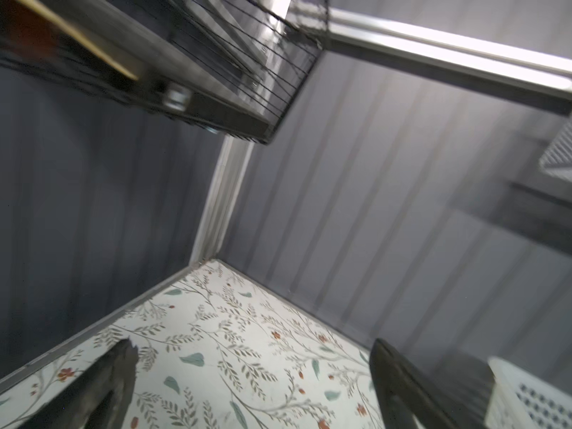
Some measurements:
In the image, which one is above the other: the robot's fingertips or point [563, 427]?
the robot's fingertips
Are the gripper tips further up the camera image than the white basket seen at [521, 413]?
yes
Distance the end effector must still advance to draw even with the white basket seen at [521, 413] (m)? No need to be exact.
0.08 m
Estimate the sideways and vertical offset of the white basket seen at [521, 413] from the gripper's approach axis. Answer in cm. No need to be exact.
30 cm to the right, then 21 cm down
